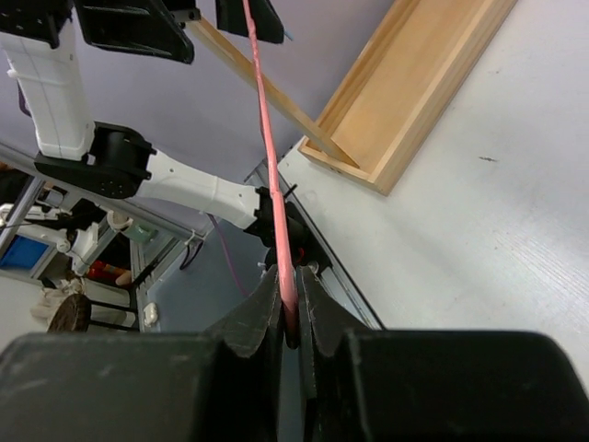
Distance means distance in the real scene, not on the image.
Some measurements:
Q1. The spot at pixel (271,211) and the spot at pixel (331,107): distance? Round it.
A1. 31cm

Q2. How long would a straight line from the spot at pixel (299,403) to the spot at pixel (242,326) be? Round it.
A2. 59cm

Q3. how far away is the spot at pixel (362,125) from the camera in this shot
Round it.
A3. 76cm

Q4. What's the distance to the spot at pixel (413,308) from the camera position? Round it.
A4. 54cm

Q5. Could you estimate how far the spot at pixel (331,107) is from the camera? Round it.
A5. 79cm

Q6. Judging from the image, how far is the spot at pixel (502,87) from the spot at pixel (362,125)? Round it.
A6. 26cm

